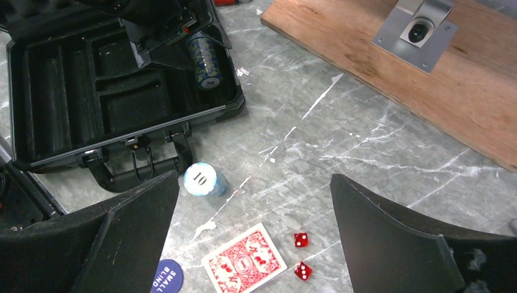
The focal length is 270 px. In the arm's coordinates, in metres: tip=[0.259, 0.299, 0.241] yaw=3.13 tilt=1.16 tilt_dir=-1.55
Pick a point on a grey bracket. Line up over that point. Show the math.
Grey bracket: at (415, 33)
Where the gripper would land: (270, 205)
Offset right in the image ≈ 0.207 m
Offset up in the image ≈ 0.228 m
Image right, in the arm's axes = (cos(yaw), sin(yaw)) = (cos(3.13), sin(3.13)) = (-1.000, 0.012)
Image up, in the arm's axes = (-sin(yaw), cos(yaw)) = (-0.012, -1.000)
Move = offset right × image right + offset up × image up = 0.207 × (-1.000, 0.012) + 0.228 × (-0.012, -1.000) = (-0.210, -0.226) m
Goal = tip + move = (0.259, 0.299) + (-0.210, -0.226) = (0.049, 0.073) m
Distance to move = √((-0.210)² + (-0.226)²) = 0.309 m
Lined up already (within 0.02 m)? 0.309 ≥ 0.02, so no
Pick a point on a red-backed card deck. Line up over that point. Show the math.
Red-backed card deck: at (244, 262)
Where the gripper would land: (270, 205)
Offset right in the image ≈ -0.032 m
Offset up in the image ≈ -0.072 m
Image right, in the arm's axes = (cos(yaw), sin(yaw)) = (cos(3.13), sin(3.13)) = (-1.000, 0.012)
Image up, in the arm's axes = (-sin(yaw), cos(yaw)) = (-0.012, -1.000)
Move = offset right × image right + offset up × image up = -0.032 × (-1.000, 0.012) + (-0.072) × (-0.012, -1.000) = (0.033, 0.072) m
Goal = tip + move = (0.259, 0.299) + (0.033, 0.072) = (0.292, 0.371) m
Distance to move = √(0.033² + 0.072²) = 0.079 m
Lined up already (within 0.02 m)? 0.079 ≥ 0.02, so no
